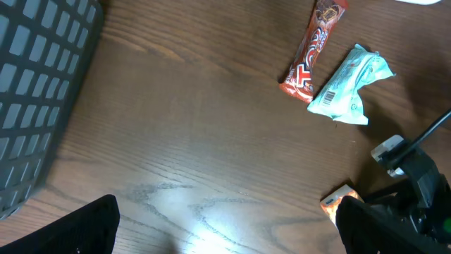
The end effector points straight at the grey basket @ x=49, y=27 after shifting 18.4 centimetres to the left and 6.2 centimetres up.
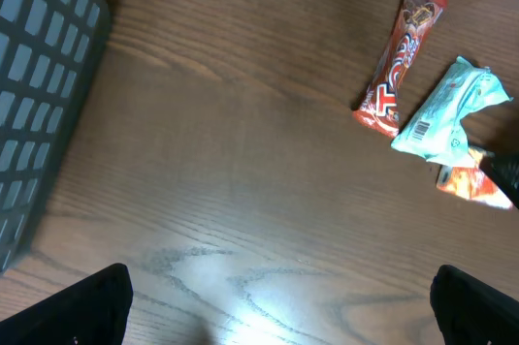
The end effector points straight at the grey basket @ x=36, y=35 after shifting 18.5 centimetres to the left and 6.1 centimetres up.
